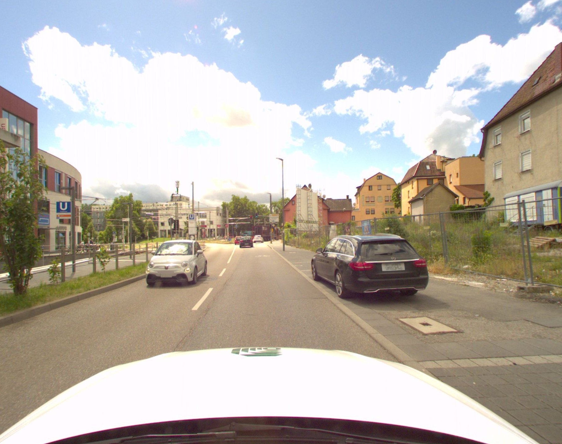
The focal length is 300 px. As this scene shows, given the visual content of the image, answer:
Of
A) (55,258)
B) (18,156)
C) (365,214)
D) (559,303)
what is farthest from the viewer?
(365,214)

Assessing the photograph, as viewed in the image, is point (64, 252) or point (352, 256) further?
point (64, 252)

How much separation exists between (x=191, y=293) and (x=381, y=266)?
4.95 metres

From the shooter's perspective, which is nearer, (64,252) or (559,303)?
(559,303)

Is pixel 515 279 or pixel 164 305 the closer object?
pixel 164 305

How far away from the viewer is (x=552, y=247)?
14.7 meters

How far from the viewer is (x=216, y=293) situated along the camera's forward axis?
27.1ft

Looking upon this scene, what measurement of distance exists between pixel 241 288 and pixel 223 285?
976mm

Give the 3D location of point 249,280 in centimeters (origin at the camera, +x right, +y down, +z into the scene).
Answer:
(-116, 205, 1059)

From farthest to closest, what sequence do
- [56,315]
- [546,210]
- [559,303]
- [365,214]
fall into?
[365,214] > [546,210] > [559,303] > [56,315]

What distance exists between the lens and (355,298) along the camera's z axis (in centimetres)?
677

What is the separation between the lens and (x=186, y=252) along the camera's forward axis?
40.8 ft

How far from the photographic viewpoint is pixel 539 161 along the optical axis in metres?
24.3

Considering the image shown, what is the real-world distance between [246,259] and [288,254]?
3.98 metres

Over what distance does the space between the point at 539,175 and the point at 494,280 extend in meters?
20.8

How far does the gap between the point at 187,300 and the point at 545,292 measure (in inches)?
306

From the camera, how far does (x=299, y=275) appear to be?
1132cm

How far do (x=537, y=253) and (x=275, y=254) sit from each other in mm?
15241

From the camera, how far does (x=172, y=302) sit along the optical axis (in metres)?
6.89

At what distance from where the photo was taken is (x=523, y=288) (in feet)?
22.9

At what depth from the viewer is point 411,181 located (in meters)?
64.3

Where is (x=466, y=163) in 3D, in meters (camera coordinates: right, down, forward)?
(30.24, -9.48, 53.97)

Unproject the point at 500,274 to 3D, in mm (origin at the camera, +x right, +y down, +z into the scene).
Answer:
(6252, 1510, 9370)
